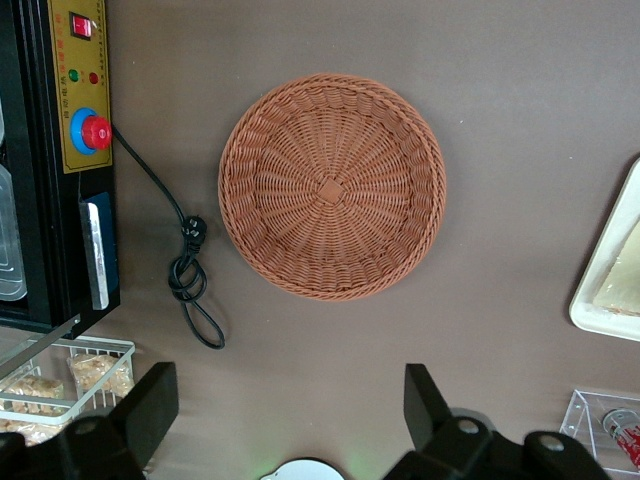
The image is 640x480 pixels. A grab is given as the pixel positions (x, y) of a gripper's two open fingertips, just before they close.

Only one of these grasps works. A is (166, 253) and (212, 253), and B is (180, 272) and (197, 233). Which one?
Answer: A

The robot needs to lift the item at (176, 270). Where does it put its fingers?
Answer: [[166, 260], [208, 264]]

